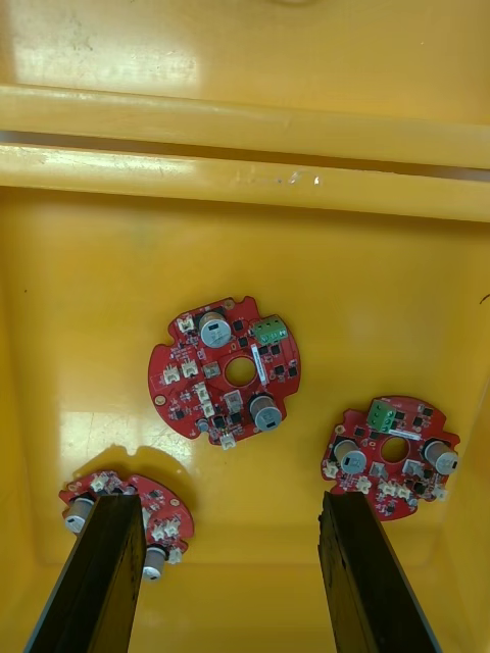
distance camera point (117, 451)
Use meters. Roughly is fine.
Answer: roughly 0.26 m
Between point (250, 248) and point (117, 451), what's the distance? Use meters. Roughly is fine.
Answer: roughly 0.16 m
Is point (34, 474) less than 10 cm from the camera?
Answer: no
